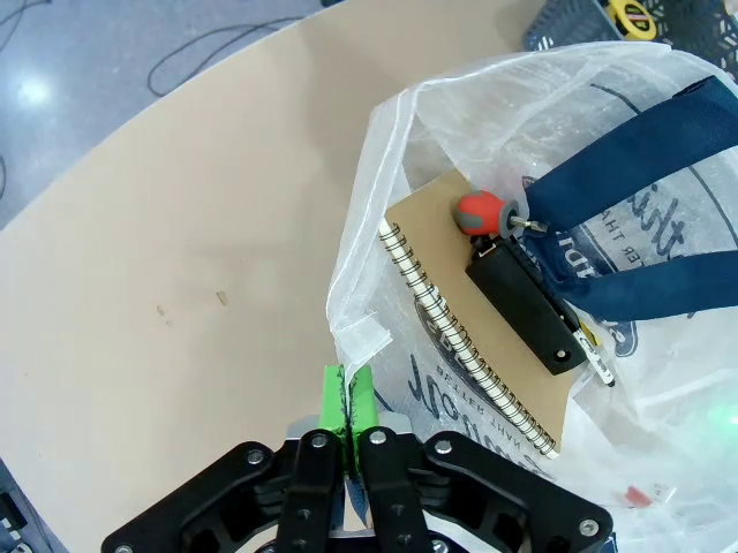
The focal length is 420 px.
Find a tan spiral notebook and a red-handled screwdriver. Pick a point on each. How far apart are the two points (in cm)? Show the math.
Tan spiral notebook: at (421, 236), depth: about 24.5 cm
Red-handled screwdriver: at (482, 213), depth: about 26.1 cm
Difference in the image plane: about 4.6 cm
Depth difference = 26.1 - 24.5 = 1.6 cm
Straight-line distance = sqrt(difference in the image plane^2 + depth difference^2) = sqrt(4.6^2 + 1.6^2) = 4.9 cm
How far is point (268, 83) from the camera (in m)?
0.334
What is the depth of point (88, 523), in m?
0.337
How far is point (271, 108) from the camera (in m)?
0.336
